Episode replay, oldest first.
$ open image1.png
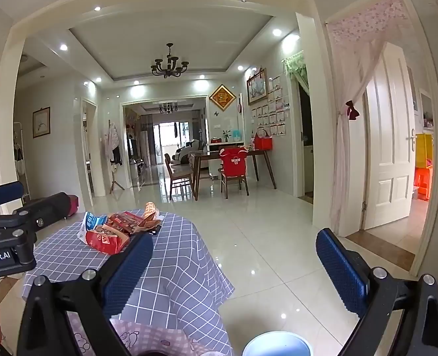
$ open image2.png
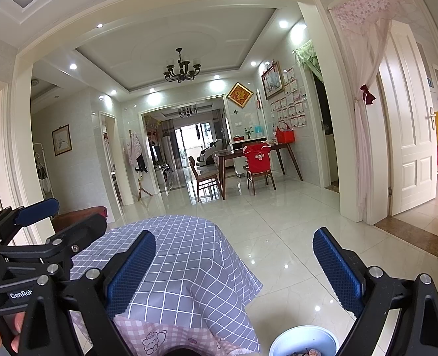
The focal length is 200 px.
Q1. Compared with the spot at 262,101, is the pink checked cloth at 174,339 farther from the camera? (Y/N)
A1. N.

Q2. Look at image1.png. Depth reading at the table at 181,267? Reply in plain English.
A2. 1.3 feet from the camera.

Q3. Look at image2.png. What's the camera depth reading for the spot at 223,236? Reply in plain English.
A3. The depth is 2.1 feet.

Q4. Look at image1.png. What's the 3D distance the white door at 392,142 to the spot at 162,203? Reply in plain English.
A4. approx 10.6 feet

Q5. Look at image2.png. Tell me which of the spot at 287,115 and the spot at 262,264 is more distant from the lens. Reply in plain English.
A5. Probably the spot at 287,115.

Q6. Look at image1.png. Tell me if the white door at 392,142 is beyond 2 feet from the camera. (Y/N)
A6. Y.

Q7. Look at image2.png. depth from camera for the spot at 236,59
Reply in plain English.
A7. 12.0 feet or so.

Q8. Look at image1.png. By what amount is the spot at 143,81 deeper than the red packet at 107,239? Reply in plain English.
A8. My estimate is 11.9 feet.

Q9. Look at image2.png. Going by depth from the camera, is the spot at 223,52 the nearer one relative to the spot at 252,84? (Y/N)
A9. Y.

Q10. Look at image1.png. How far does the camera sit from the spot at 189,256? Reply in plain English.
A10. I'd say 1.4 feet.

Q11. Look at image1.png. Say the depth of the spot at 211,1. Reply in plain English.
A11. Estimated at 5.1 feet.

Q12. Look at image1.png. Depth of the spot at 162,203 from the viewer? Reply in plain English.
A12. Somewhere near 10.5 feet.

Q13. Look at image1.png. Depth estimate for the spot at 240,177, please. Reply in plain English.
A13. About 10.7 feet.

